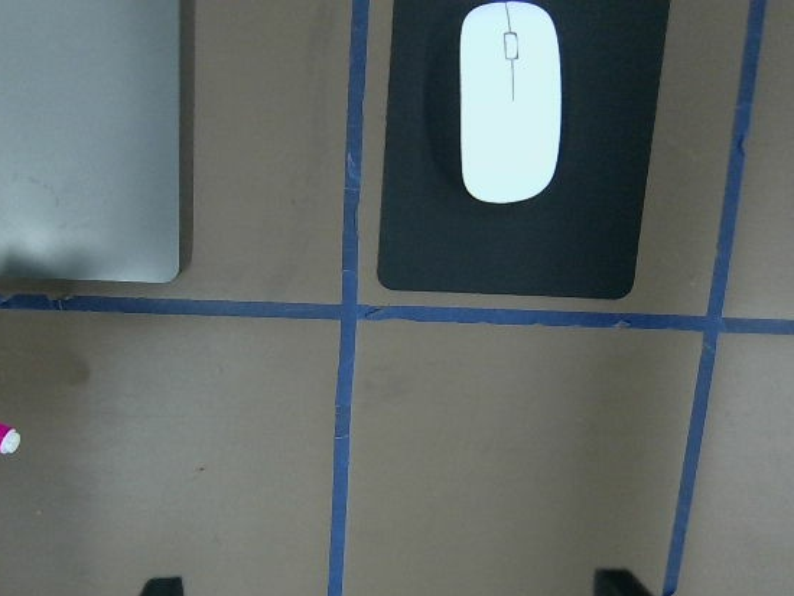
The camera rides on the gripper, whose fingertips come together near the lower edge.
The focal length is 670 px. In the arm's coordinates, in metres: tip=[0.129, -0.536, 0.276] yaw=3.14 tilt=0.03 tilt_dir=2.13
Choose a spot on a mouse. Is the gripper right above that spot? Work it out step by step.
Mouse: at (510, 46)
Going straight down, the gripper lands at: (346, 375)
Gap right in the picture ≈ 0.096 m
Gap up in the picture ≈ 0.193 m
Picture right, in the arm's axes = (cos(yaw), sin(yaw)) = (cos(3.14), sin(3.14)) = (-1.000, 0.002)
Picture up, in the arm's axes = (-sin(yaw), cos(yaw)) = (-0.002, -1.000)
Move = gap right · picture right + gap up · picture up = 0.096 · (-1.000, 0.002) + 0.193 · (-0.002, -1.000) = (-0.096, -0.193) m
Goal = tip + move = (0.129, -0.536) + (-0.096, -0.193) = (0.033, -0.729) m
Distance to move = √((-0.096)² + (-0.193)²) = 0.216 m
Lined up (within 0.02 m)? 0.216 ≥ 0.02, so no
